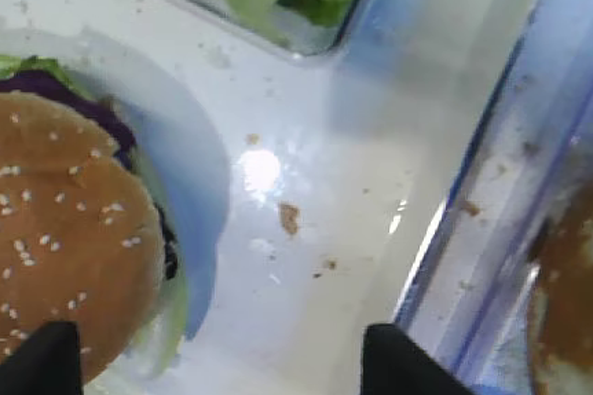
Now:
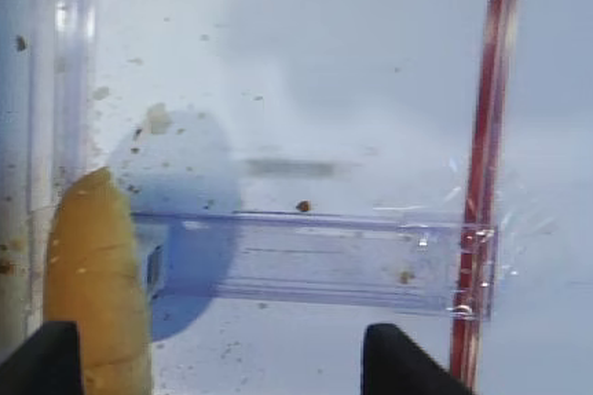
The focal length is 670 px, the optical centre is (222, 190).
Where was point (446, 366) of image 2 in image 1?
out of view
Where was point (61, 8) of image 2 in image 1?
out of view
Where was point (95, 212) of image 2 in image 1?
out of view
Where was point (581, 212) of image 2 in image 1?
out of view
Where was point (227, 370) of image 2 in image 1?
out of view
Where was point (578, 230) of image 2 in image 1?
out of view
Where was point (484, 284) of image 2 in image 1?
out of view
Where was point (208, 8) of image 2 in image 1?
out of view
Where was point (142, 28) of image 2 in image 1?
out of view
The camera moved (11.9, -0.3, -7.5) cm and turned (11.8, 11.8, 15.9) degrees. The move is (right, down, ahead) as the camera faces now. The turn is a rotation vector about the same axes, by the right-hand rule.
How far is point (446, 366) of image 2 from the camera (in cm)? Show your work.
Same point in image 1: out of view, so can't triangulate
Depth ≈ 27.7 cm
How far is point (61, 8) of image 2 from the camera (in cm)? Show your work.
Same point in image 1: out of view, so can't triangulate
Depth ≈ 26.8 cm
